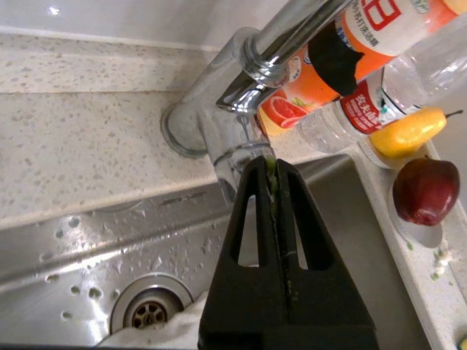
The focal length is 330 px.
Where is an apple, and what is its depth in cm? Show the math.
Pixel: (426, 182)
Opposite edges: (420, 224), (430, 158)
Size in pixels = √((430 - 420)² + (224 - 158)²) = 67 px
Physical size ≈ 8.4 cm
Depth = focal length × physical size / size in pixels = 330 × 8.4 / 67 = 41.4 cm
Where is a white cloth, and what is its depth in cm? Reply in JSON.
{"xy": [174, 334], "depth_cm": 39.9}
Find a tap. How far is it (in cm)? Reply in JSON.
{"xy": [242, 67], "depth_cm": 19.3}
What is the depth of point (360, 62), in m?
0.24
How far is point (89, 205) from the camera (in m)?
0.22
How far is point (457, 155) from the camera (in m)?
0.45
